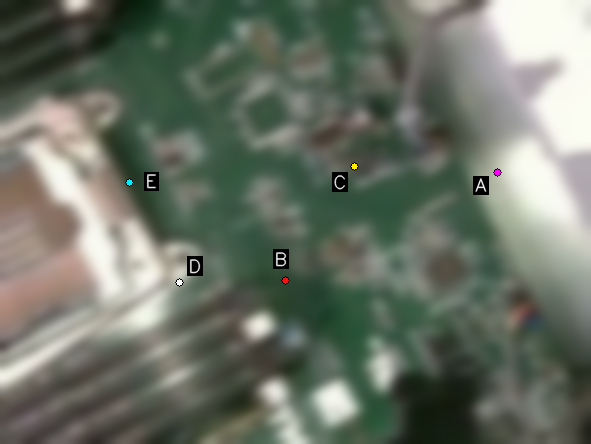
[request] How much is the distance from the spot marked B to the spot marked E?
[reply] Measured point to point, the spot marked B and the spot marked E are 61 millimetres apart.
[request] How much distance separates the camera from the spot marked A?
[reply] The scene depth at the spot marked A is 263 millimetres.
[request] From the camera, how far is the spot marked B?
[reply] From the viewpoint of this photo, the spot marked B is 255 millimetres away.
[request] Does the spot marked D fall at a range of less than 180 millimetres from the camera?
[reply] No
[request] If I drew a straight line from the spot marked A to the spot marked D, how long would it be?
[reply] The distance separating the spot marked A and the spot marked D is roughly 117 millimetres.
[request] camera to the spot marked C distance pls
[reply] The image puts the spot marked C at a depth of 247 millimetres.
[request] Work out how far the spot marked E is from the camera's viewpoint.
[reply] Along the camera's viewing axis, the spot marked E is 256 millimetres out.
